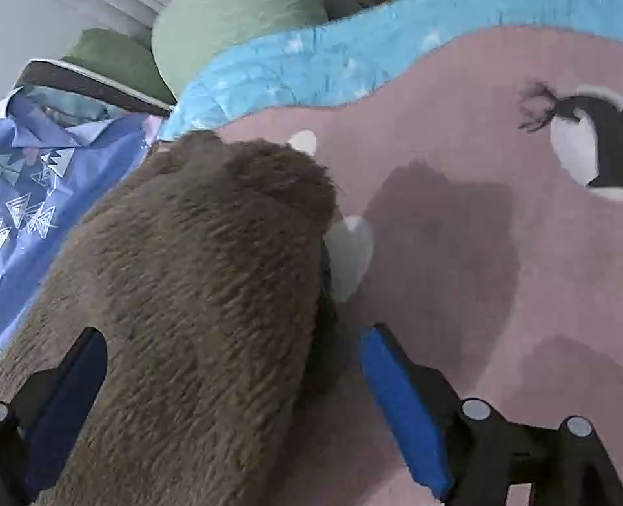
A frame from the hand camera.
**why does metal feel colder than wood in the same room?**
metal conducts heat away from your skin faster than wood does.

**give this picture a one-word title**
fuzzy

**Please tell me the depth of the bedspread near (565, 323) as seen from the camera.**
~16.6 cm

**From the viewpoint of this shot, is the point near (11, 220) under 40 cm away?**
no

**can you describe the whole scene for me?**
a gripper with black and blue fingers is positioned around a fuzzy brown item lying on pink fabric with a cartoon eye and white spots. behind it there's light blue quilted fabric and some green cushion-like shapes. on the left is a purplish-blue fabric printed with white triangles.

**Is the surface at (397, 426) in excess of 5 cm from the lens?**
yes

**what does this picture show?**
a fuzzy brown item sits between two blue-padded gripper fingers, on top of pink and blue bedding.

